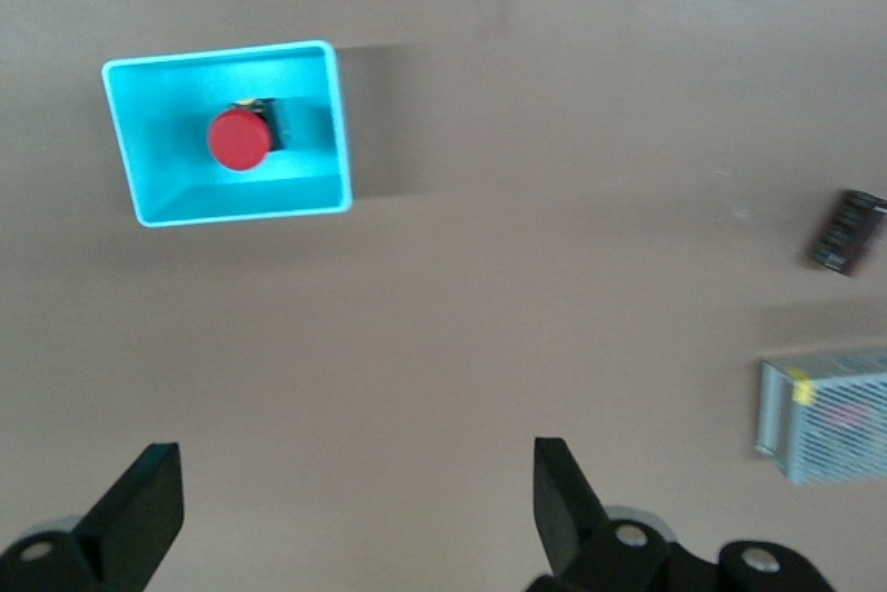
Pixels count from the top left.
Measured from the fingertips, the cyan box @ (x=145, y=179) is 30.4cm away.
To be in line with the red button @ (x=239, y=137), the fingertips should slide 9.0cm to the left.
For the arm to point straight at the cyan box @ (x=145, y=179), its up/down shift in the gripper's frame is 7.4cm up.
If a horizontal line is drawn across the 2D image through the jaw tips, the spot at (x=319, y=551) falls below it.
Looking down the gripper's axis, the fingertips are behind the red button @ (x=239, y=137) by 21.8cm.
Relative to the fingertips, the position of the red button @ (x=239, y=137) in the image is higher.
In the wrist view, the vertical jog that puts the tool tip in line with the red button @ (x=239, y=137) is 10.0cm up.
